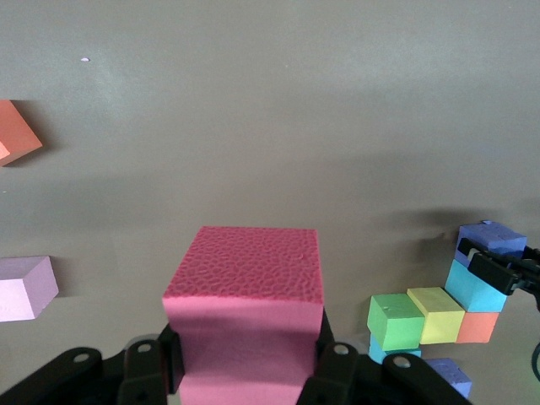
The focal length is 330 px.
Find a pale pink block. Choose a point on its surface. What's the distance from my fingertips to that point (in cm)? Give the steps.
Where the fingertips would meet: at (252, 329), depth ≈ 16.4 cm
Pale pink block: at (26, 287), depth ≈ 39.7 cm
Ahead = object depth - fingertip depth = 39.7 - 16.4 = 23.3 cm
Right of the fingertips ≈ -29.1 cm
Down from the fingertips ≈ 3.7 cm
Total distance = sqrt(ahead^2 + right^2 + down^2) = sqrt(23.3^2 + (-29.1)^2 + 3.7^2) = 37.5 cm
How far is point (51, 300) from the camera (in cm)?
44.3
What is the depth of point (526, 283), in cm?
38.6
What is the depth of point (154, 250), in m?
0.461
